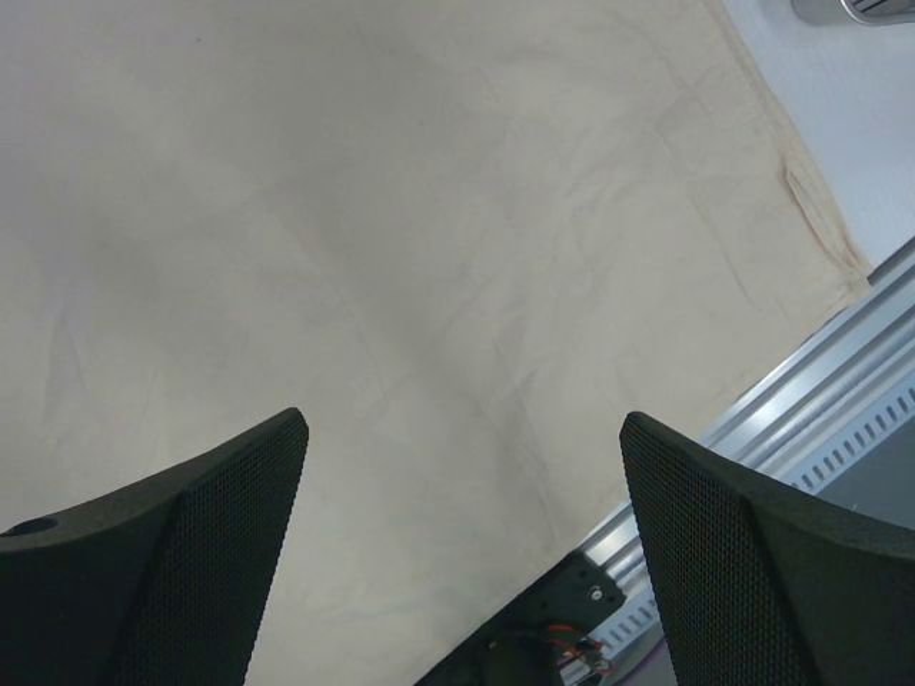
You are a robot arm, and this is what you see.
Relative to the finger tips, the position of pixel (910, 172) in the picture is higher.
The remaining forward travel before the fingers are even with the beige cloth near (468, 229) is 19 centimetres.
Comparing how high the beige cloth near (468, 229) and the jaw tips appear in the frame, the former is higher.
